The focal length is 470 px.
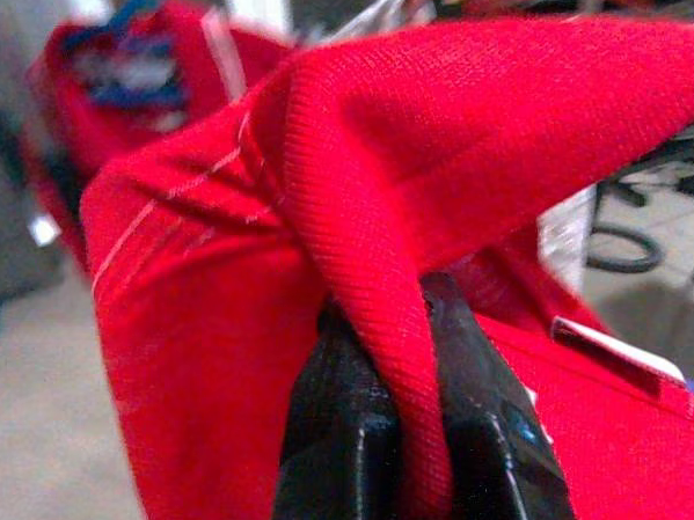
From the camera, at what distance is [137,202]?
0.372ft

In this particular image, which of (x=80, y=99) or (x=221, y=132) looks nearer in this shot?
(x=221, y=132)

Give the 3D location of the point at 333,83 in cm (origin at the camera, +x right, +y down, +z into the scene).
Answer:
(-0.2, -2.6, 6.8)

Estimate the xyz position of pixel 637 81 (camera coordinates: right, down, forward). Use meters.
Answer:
(0.042, -0.026, 0.067)

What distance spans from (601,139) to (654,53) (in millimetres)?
14

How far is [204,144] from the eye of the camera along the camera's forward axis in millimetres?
109

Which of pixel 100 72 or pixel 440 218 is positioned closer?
pixel 440 218

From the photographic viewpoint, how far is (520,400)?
0.205 feet

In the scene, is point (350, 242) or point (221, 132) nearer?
point (350, 242)

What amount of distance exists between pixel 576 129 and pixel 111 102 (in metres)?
0.43

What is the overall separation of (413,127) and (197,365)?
0.08 m

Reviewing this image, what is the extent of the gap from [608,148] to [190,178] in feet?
0.28

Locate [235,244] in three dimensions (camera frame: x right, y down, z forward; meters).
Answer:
(-0.025, -0.003, 0.107)

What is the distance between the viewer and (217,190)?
0.349ft

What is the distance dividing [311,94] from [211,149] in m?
0.05

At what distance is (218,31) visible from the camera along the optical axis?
348 mm

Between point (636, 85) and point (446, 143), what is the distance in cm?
2.8

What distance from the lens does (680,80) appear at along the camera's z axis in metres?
0.07

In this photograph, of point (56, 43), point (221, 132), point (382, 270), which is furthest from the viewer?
point (56, 43)

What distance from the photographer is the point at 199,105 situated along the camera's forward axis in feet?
1.25

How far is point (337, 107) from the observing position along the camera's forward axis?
6.8 cm

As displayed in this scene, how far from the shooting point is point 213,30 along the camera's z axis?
34.8 cm

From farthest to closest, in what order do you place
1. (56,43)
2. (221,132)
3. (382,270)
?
(56,43) > (221,132) > (382,270)
